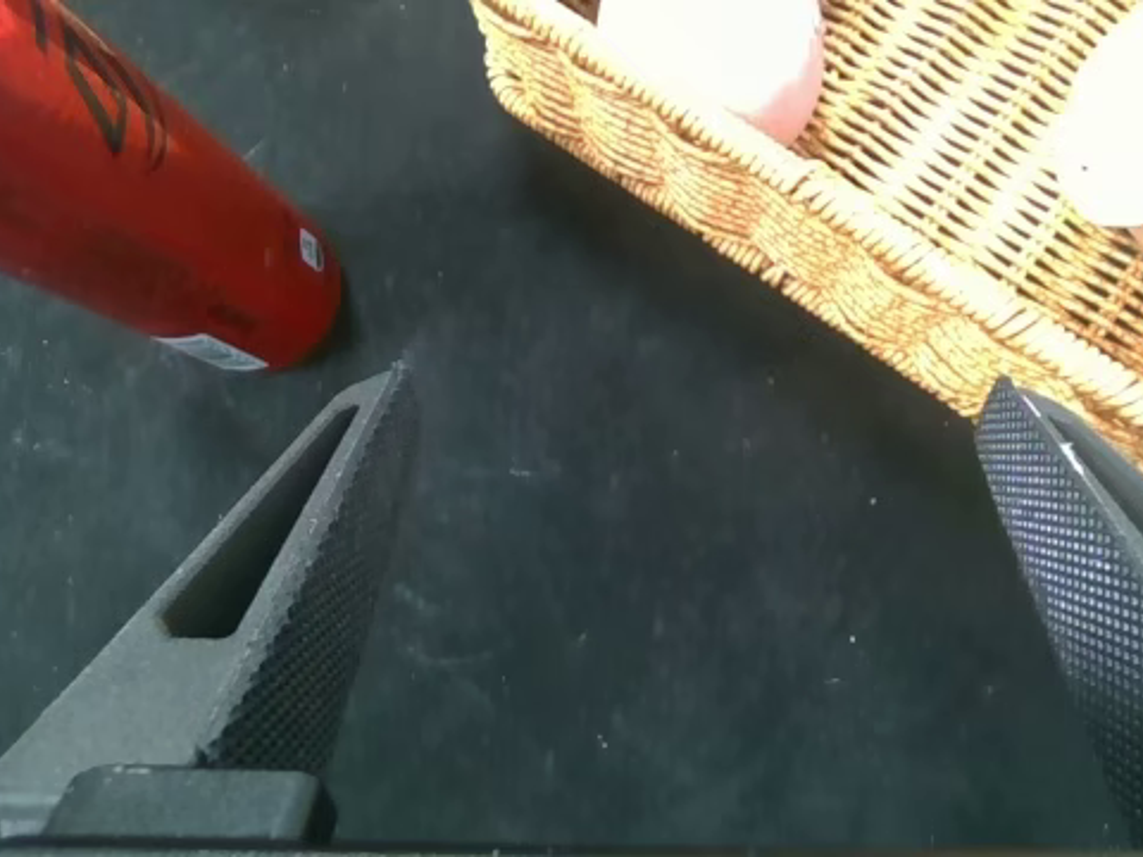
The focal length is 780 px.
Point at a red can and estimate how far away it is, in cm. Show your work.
Position in the image: (110, 203)
Endpoints: (55, 291), (146, 79)
Size in pixels = √((146 - 55)² + (291 - 79)²) = 231 px
True size ≈ 5.0 cm
Distance from the camera = focal length × true size / size in pixels = 780 × 5.0 / 231 = 16.9 cm
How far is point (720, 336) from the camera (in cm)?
23.9
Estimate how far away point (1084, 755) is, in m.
0.206
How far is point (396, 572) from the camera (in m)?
0.235
